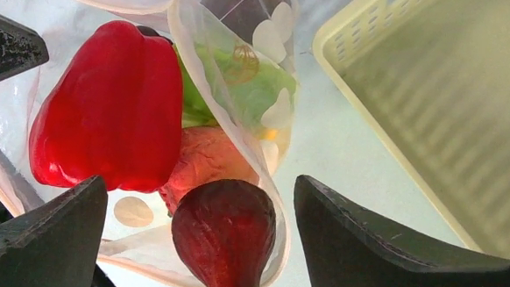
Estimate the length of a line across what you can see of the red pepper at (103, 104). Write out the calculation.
Actual span ~ 6.6 cm
Edges: (45, 100), (181, 110)
Span in the image = sqrt((181 - 45)**2 + (110 - 100)**2) = 136 px
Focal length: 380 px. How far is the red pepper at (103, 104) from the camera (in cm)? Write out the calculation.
Depth = focal length * actual span / span in the image = 380 * 6.6 / 136 = 18.4 cm
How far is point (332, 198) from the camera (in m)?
0.11
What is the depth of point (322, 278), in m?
0.12
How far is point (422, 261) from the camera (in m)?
0.07
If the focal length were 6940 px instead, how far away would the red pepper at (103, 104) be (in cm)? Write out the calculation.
Depth = focal length * actual span / span in the image = 6940 * 6.6 / 136 = 336.8 cm
